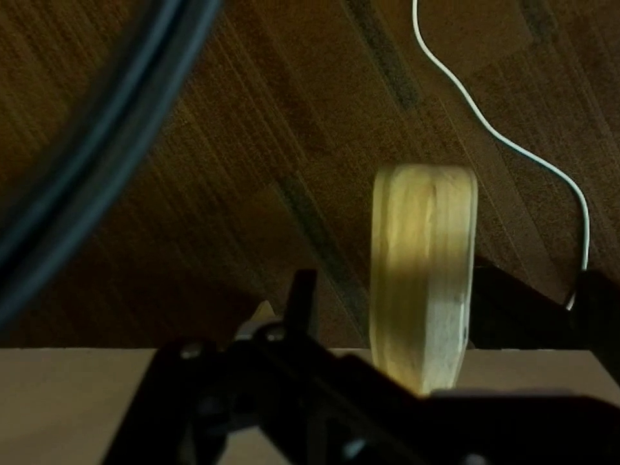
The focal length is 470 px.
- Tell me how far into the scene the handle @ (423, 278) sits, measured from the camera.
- Around 15.1cm.
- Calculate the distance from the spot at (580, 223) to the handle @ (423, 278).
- About 102.3cm, straight-line.
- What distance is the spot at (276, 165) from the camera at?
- Its depth is about 98.5cm.
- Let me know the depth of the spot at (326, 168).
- 98.6cm from the camera.
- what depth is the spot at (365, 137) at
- The depth is 97.7cm.
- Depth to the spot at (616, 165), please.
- Looks like 98.4cm.
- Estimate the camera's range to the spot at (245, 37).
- I'd say 95.1cm.
